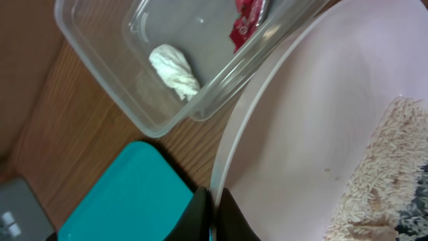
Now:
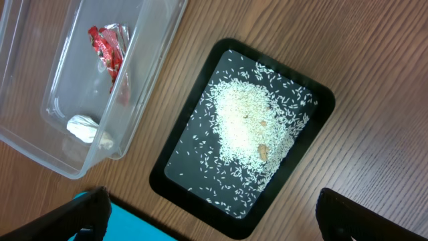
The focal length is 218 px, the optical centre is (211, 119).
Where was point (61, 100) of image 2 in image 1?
[150, 18]
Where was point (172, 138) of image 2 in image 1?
hidden
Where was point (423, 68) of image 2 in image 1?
out of view
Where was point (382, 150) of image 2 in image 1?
out of view
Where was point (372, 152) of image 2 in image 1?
out of view
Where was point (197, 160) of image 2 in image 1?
hidden
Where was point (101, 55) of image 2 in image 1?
out of view
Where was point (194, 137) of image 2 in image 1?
hidden
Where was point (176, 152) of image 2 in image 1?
hidden
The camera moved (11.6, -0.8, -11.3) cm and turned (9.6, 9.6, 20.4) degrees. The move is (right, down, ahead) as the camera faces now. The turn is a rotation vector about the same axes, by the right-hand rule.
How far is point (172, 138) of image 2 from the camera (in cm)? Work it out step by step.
In image 1: hidden, so can't triangulate
Depth ≈ 38.0 cm
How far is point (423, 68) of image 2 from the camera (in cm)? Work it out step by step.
In image 1: out of view, so can't triangulate
Depth ≈ 29.7 cm
